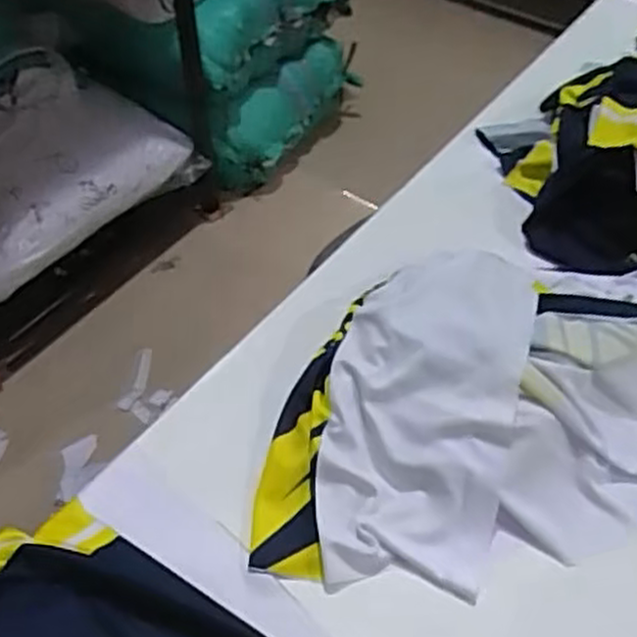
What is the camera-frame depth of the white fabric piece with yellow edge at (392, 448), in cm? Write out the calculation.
Edge pixels: (417, 263), (356, 581)
Actual size parallel to the image plane ≈ 26.4 cm
Size in pixels = √((417 - 356)² + (581 - 263)²) = 324 px
Focal length ≈ 780 px
Depth = focal length × actual size / size in pixels = 780 × 26.4 / 324 = 63.6 cm
